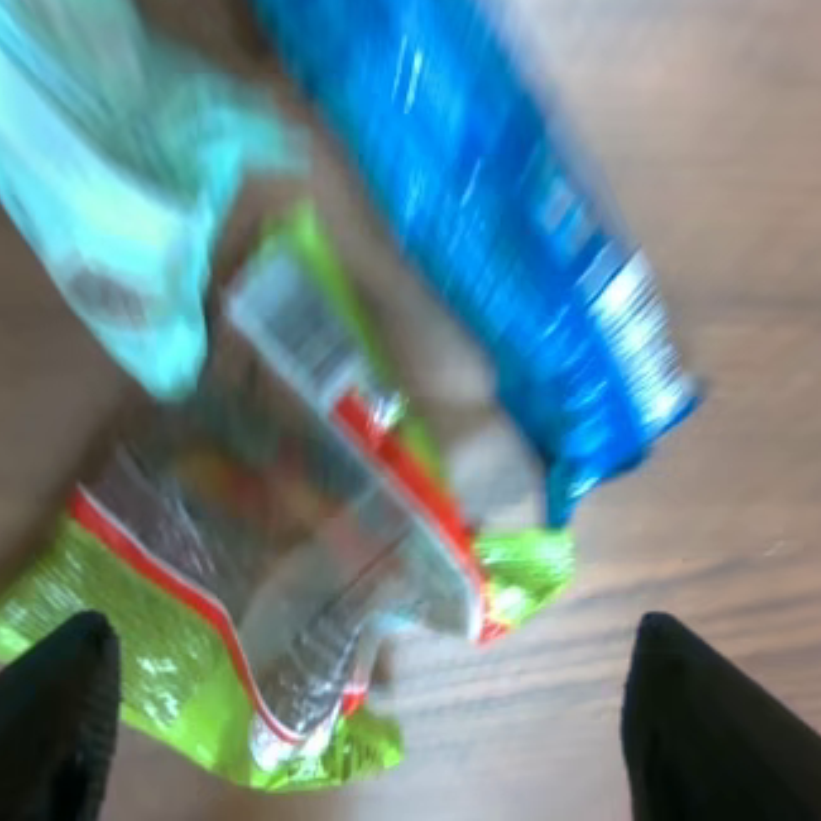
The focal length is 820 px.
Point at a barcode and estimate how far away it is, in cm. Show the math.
Location: (284, 314)
Edges: (248, 272), (346, 391)
Size in pixels = sqrt((346 - 248)^2 + (391 - 272)^2) = 154 px
Real size ≈ 4.0 cm
Distance from the camera = focal length * real size / size in pixels = 820 * 4.0 / 154 = 21.3 cm
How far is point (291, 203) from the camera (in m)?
0.218
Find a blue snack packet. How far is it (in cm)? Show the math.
Location: (385, 36)
Edges: (381, 214), (544, 117)
Size in pixels = sqrt((544 - 381)^2 + (214 - 117)^2) = 190 px
Real size ≈ 4.2 cm
Distance from the camera = focal length * real size / size in pixels = 820 * 4.2 / 190 = 18.1 cm
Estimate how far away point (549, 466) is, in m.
0.214
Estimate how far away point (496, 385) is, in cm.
20.8
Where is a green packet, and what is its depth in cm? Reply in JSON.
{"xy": [266, 544], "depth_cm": 20.1}
